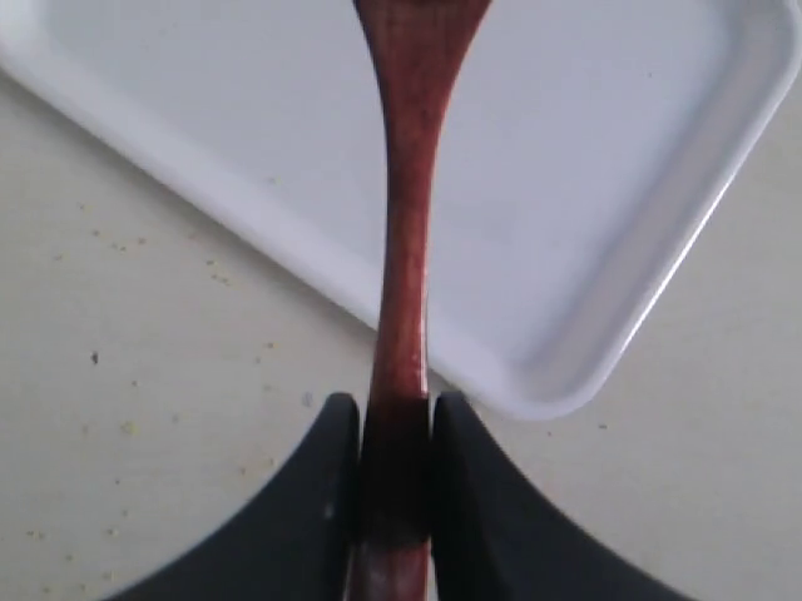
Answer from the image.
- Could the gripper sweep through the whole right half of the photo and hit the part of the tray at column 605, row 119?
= yes
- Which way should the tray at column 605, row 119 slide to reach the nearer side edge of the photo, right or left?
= right
